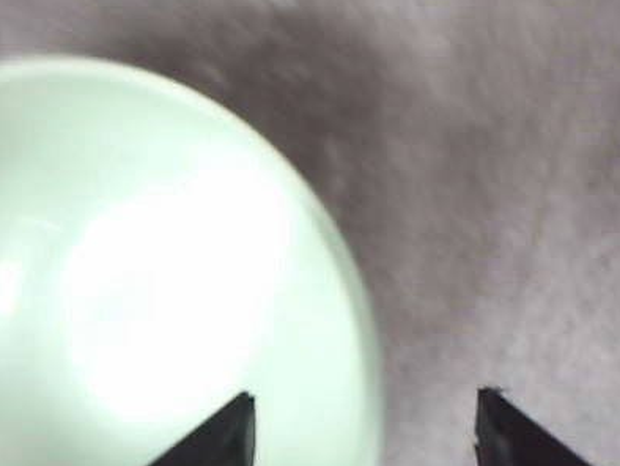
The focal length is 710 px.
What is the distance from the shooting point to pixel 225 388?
19.6 centimetres

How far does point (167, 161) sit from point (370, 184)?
5.3 cm

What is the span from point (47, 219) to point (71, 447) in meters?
0.065

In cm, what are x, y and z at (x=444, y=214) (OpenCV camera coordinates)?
(3.5, -0.5, 18.2)

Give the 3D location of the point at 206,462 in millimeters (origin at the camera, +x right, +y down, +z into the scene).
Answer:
(-14, 31, 97)

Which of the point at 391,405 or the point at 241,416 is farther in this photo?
the point at 391,405

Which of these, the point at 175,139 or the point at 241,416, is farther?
the point at 175,139

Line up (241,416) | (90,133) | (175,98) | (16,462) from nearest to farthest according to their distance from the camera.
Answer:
(241,416) < (175,98) < (90,133) < (16,462)

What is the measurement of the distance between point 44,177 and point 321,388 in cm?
8.9

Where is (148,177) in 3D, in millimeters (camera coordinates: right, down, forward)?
(-43, -15, 193)

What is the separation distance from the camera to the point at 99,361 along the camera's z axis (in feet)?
0.671

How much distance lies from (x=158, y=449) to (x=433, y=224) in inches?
3.86

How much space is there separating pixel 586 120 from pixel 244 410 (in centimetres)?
11.3

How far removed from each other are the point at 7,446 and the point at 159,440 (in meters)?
0.044

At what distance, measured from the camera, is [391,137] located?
0.185 meters

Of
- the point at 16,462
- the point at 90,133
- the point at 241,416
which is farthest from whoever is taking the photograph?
the point at 16,462

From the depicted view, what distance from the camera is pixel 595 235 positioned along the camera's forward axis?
17.3 centimetres

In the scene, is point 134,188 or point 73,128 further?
point 134,188

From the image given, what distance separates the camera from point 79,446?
0.206 m

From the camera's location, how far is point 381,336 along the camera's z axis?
18.5 centimetres

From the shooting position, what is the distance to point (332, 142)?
0.620 ft

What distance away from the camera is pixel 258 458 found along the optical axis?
18.5cm

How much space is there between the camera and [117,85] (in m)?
0.159
